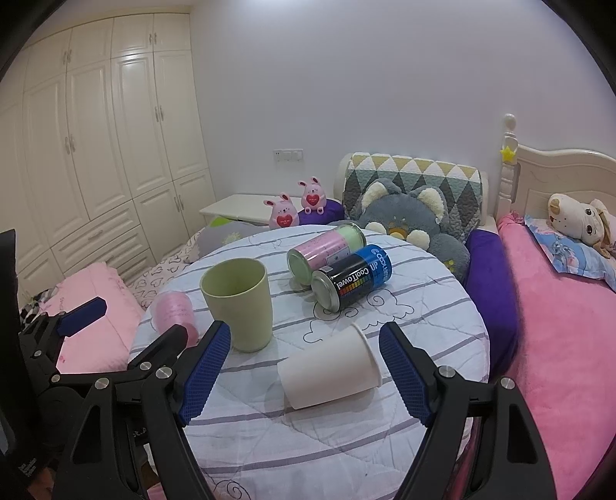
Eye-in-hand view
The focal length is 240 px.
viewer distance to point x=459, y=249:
70.8cm
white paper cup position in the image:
x=329, y=367
